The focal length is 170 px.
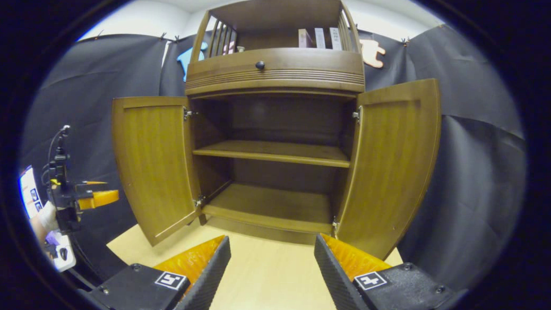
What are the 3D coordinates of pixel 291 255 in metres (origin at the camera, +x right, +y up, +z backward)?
(0.060, -0.412, -0.515)

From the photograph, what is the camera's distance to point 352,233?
37.3cm

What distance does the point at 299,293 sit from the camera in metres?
0.331

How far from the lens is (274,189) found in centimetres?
87.2

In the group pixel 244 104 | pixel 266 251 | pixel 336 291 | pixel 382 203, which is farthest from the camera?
pixel 244 104

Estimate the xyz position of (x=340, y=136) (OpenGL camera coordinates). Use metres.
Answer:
(0.295, 0.100, -0.728)

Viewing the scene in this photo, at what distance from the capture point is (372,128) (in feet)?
1.080

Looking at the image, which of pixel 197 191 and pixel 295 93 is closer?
pixel 295 93

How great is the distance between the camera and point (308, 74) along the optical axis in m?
0.411

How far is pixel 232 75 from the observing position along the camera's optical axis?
0.451 meters

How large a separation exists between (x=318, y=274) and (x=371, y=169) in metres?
0.424

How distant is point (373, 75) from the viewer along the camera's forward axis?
809 millimetres

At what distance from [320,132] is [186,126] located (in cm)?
57.4

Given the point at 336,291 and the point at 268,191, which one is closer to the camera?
the point at 336,291

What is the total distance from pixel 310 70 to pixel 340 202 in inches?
18.41

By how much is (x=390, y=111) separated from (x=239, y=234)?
70.2 cm

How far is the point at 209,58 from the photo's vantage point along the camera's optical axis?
0.445 m

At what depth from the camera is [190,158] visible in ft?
1.777

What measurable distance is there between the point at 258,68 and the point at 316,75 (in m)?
0.160

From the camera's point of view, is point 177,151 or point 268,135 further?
point 268,135

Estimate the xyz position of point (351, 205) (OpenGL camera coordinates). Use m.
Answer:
(0.219, -0.158, -0.430)

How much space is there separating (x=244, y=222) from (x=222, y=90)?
20.78 inches

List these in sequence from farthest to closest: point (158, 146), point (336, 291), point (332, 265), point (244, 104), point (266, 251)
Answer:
point (244, 104), point (266, 251), point (158, 146), point (332, 265), point (336, 291)
